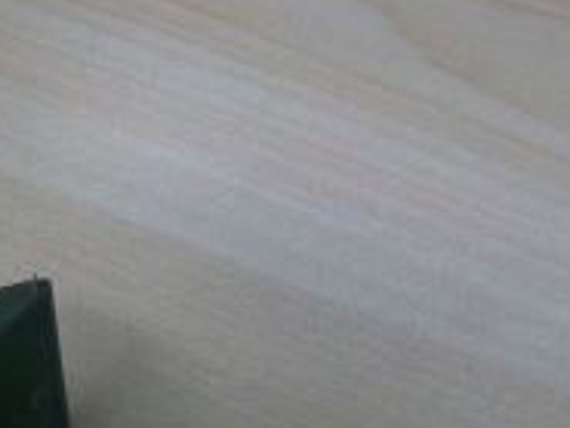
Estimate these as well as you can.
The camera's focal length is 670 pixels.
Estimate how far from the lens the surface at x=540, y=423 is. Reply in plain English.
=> The photo places the surface at x=540, y=423 at a depth of 9.5 cm.
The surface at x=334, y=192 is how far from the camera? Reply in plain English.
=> Measured from the camera, the surface at x=334, y=192 is 11.7 cm away.
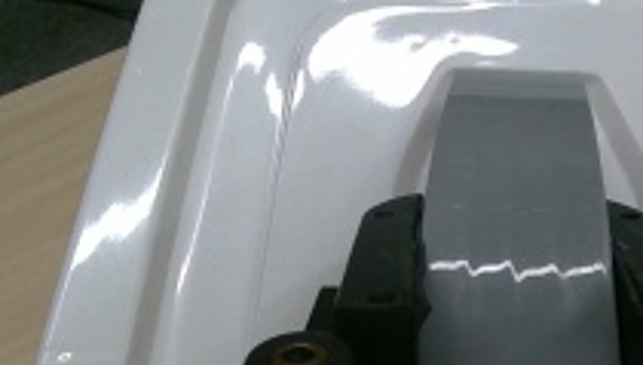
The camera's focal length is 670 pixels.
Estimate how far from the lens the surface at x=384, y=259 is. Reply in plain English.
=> The photo places the surface at x=384, y=259 at a depth of 8.3 cm.
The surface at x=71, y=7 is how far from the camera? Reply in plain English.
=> Measured from the camera, the surface at x=71, y=7 is 154.7 cm away.
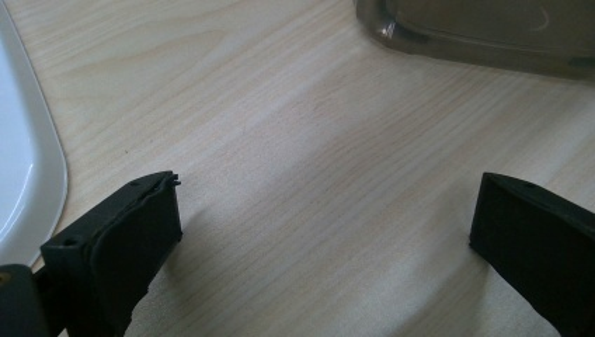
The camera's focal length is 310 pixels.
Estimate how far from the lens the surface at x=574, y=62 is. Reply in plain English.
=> The photo places the surface at x=574, y=62 at a depth of 12.9 cm.
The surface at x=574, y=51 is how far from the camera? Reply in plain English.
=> Measured from the camera, the surface at x=574, y=51 is 13.2 cm away.
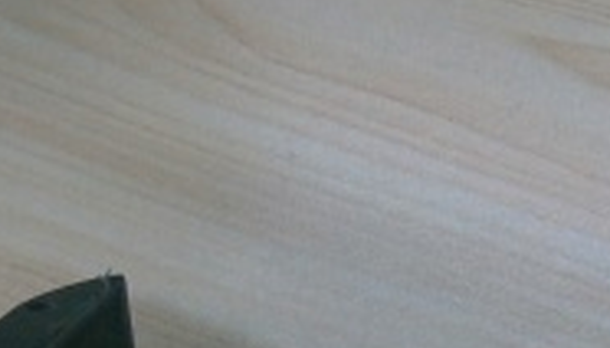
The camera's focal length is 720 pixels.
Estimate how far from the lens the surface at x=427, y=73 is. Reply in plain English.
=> The photo places the surface at x=427, y=73 at a depth of 12.8 cm.
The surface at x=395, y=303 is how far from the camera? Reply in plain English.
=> Measured from the camera, the surface at x=395, y=303 is 10.4 cm away.
